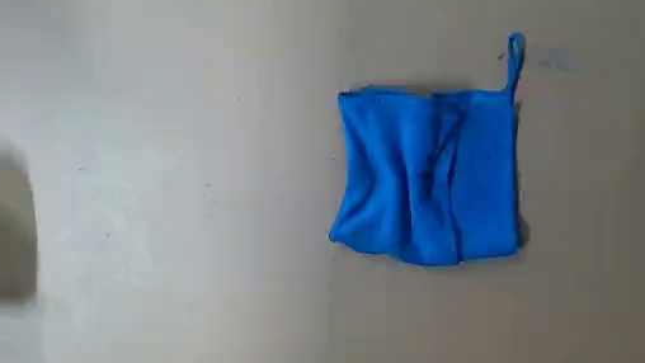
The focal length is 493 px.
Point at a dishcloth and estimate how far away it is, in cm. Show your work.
Location: (427, 175)
Edges: (345, 148), (515, 150)
Size in pixels = √((515 - 345)² + (150 - 148)²) = 170 px
Actual size ≈ 14.3 cm
Depth = focal length · actual size / size in pixels = 493 · 14.3 / 170 = 41.5 cm
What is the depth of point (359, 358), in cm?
47.1
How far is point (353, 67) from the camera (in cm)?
41.0
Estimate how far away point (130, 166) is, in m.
0.438
